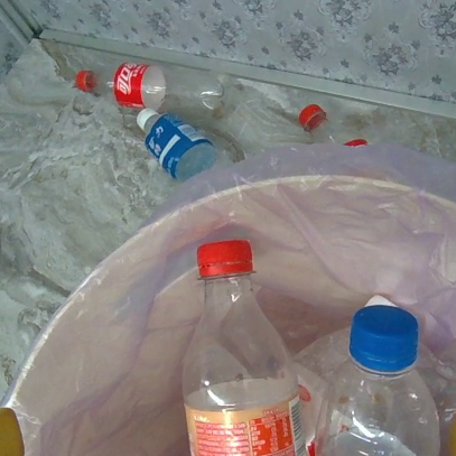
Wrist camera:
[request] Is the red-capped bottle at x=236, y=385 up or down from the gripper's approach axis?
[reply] Down
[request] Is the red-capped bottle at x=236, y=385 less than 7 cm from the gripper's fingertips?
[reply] No
